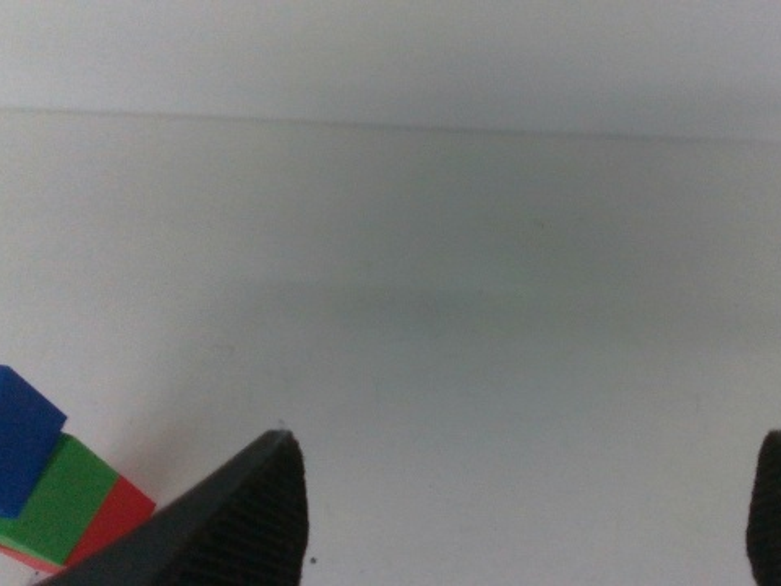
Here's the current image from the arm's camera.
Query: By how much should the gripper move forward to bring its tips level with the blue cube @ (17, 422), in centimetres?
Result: roughly 16.8 centimetres
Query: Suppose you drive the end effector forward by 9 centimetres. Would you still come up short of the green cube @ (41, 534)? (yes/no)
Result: yes
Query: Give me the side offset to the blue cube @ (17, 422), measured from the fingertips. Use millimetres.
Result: 203 millimetres to the left
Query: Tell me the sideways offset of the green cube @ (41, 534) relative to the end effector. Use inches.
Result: 8.0 inches to the left
